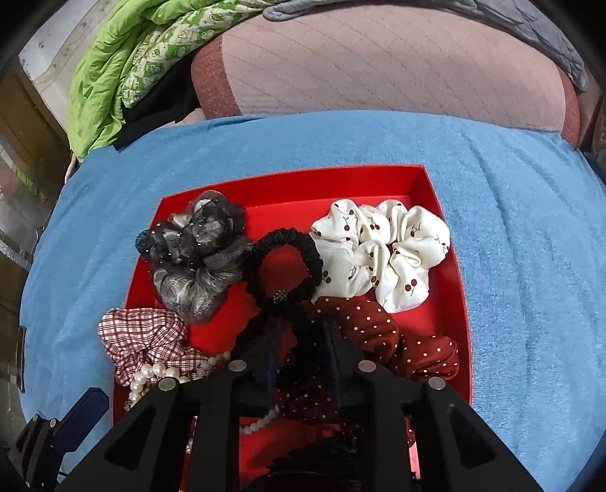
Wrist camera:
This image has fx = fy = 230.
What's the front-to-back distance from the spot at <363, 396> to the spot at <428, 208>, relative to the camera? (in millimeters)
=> about 79 mm
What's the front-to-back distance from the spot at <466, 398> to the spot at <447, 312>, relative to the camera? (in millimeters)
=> about 36 mm
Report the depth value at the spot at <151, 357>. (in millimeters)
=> about 123 mm
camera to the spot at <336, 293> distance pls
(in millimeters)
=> about 129 mm
